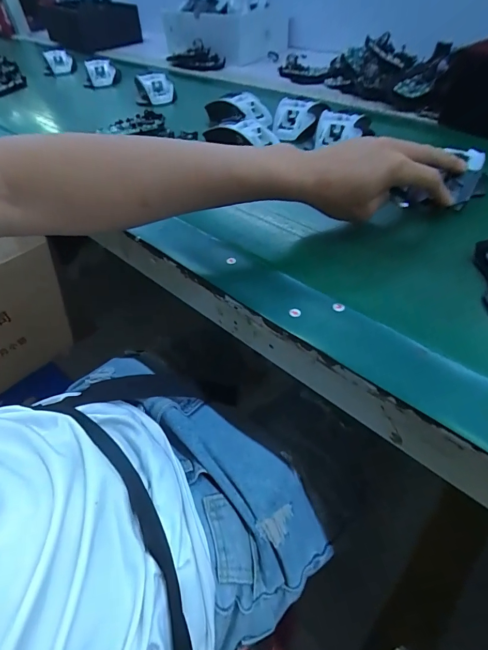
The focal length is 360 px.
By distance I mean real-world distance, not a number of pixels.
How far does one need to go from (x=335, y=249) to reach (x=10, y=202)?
0.936ft

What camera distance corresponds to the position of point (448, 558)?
76.6 cm

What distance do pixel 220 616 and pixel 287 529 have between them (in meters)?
0.08

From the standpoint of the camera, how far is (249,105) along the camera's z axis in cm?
54.8

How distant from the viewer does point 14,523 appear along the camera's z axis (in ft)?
0.72

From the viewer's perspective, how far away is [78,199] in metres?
0.27

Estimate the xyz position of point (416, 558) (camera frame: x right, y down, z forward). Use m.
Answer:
(0.370, 0.501, 0.781)

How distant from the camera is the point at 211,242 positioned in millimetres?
357

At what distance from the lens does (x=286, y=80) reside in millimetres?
733

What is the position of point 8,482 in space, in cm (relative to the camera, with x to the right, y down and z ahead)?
(-15.4, 10.3, 23.8)

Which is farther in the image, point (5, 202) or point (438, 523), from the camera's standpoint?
point (438, 523)

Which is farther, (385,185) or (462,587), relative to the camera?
(462,587)

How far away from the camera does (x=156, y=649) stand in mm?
247

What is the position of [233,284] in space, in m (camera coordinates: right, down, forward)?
(-0.009, -0.035, 0.317)

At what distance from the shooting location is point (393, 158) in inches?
11.77

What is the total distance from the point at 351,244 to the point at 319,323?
13.4cm

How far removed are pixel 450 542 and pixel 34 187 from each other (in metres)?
0.96

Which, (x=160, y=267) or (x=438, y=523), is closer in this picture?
(x=160, y=267)

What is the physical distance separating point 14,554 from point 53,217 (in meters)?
0.22

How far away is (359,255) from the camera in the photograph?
0.38 metres

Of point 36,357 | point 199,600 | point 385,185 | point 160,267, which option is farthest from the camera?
point 36,357

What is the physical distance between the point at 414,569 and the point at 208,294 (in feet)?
2.65

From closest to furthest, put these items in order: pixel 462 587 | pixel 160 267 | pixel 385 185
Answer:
pixel 385 185
pixel 160 267
pixel 462 587
